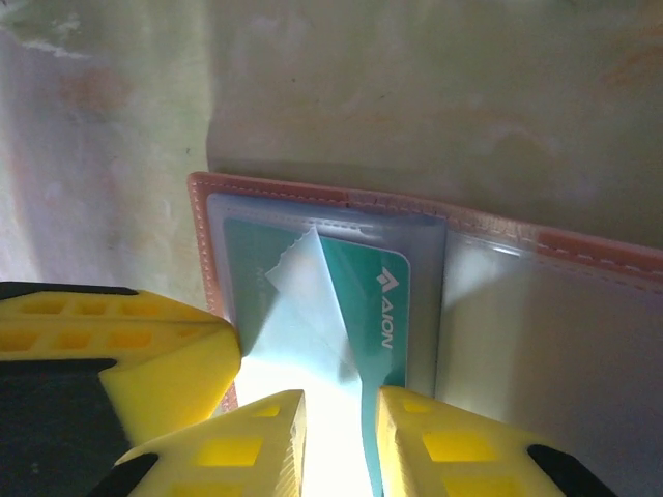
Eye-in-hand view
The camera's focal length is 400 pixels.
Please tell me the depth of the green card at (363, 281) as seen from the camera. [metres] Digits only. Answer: 0.084
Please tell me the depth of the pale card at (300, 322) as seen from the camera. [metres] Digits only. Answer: 0.101
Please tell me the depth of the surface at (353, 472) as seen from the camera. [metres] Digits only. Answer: 0.117
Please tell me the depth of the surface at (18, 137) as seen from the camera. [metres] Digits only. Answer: 0.220
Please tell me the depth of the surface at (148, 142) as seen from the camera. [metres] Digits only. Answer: 0.141
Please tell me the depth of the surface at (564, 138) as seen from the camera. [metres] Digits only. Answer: 0.066
